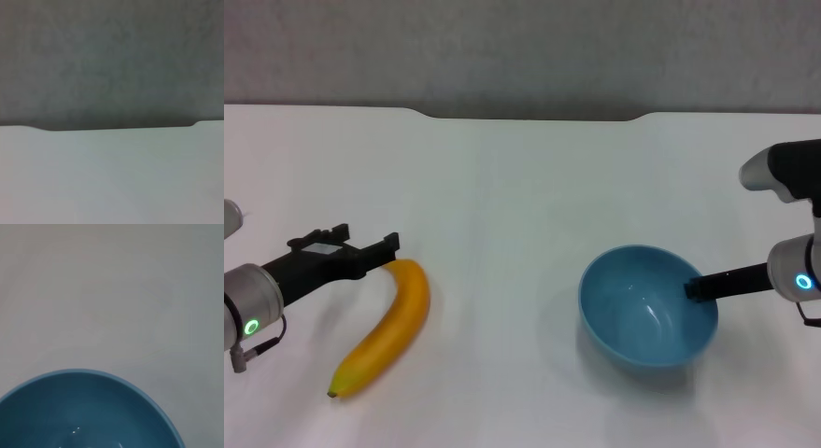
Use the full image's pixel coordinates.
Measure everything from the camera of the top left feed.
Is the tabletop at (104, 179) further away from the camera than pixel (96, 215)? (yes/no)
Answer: Yes.
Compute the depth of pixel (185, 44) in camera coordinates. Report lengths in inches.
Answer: 22.9 in.
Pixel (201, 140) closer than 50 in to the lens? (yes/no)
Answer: Yes.
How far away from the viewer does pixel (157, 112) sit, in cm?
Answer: 63.7 cm.
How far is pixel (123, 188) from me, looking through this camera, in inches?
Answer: 15.4 in.
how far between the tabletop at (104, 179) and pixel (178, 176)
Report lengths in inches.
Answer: 4.6 in.
